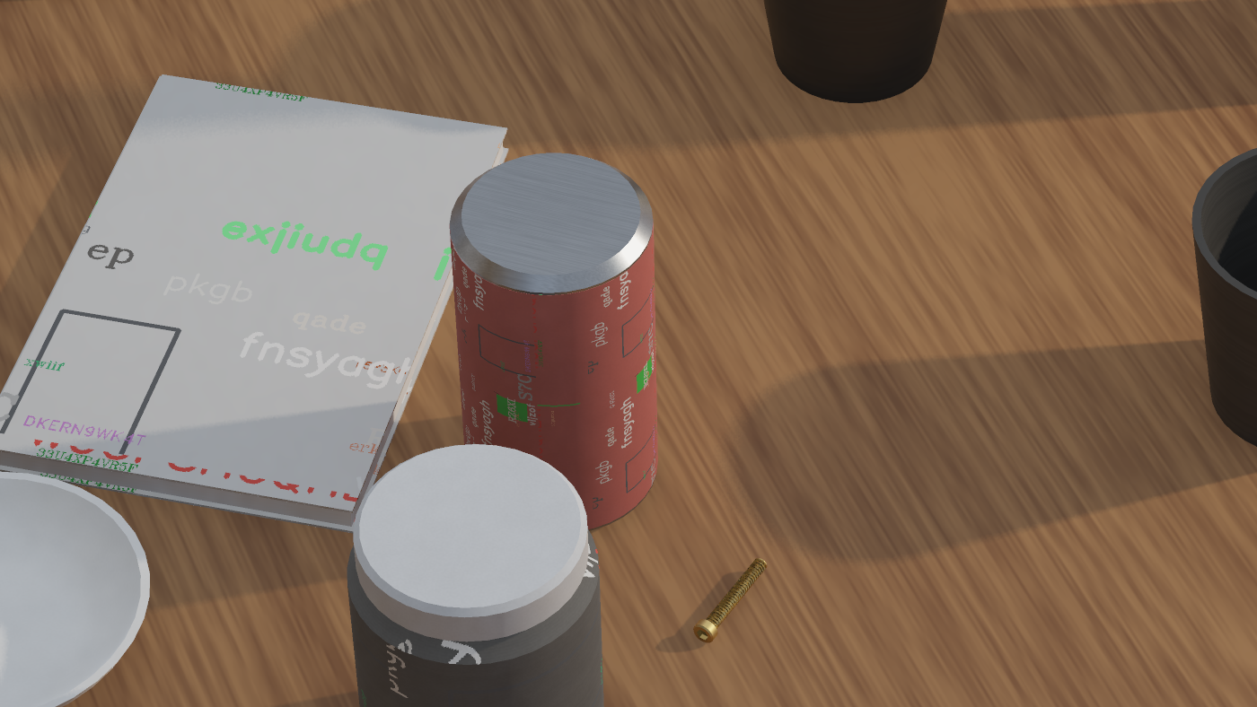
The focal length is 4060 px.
Depth estimate for the bolt located at x=728, y=602, please. 1.35 m.
Depth estimate for the book located at x=246, y=303, please. 1.44 m.
Depth estimate for pixel x=885, y=309, please. 1.45 m.
Depth estimate for the can located at x=560, y=323, please. 1.30 m.
Depth estimate for pixel x=149, y=566, please. 1.37 m.
Depth estimate for the jar located at x=475, y=585, please. 1.21 m.
Need depth of pixel x=303, y=307 from the camera. 1.44 m.
